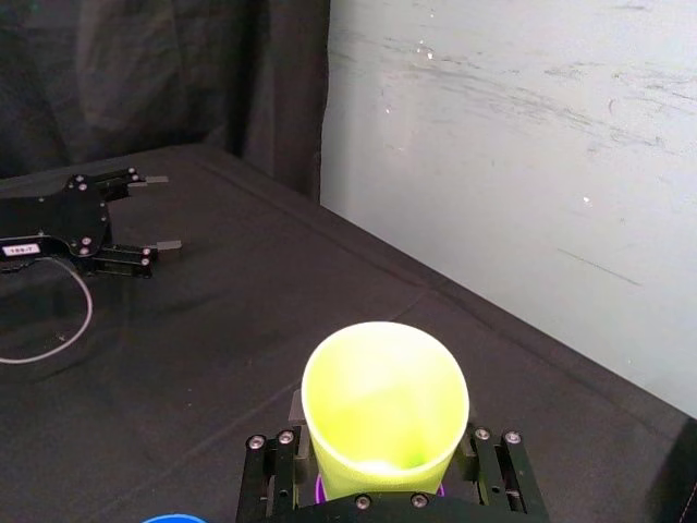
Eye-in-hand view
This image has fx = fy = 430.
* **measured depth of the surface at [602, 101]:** 0.543 meters
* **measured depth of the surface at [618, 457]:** 0.321 meters
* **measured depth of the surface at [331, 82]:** 0.901 meters
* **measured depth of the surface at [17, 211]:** 0.316 meters
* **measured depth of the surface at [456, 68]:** 0.679 meters
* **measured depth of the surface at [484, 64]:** 0.643 meters
